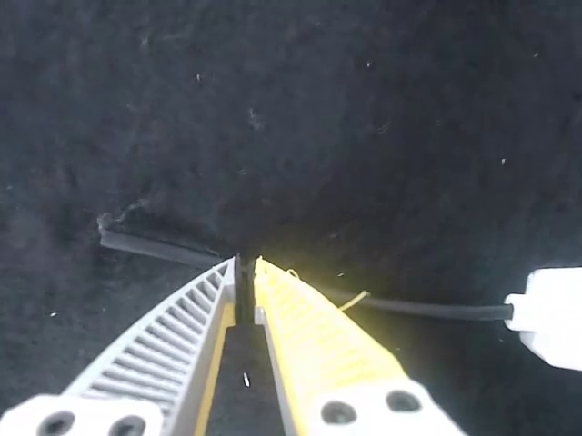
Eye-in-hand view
The actual distance between the surface at (124, 174) and the surface at (402, 193) is close to 3.4 inches.
In camera coordinates, the surface at (483, 114) has a depth of 5.2 inches.
The camera sees the surface at (124, 174) at a depth of 5.0 inches.
From where the picture was taken, the surface at (145, 193) is about 5.0 inches away.
As far as I can tell, the surface at (125, 143) is 5.0 inches from the camera.
The straight-line distance between the surface at (499, 225) and the surface at (483, 114) is 1.4 inches.
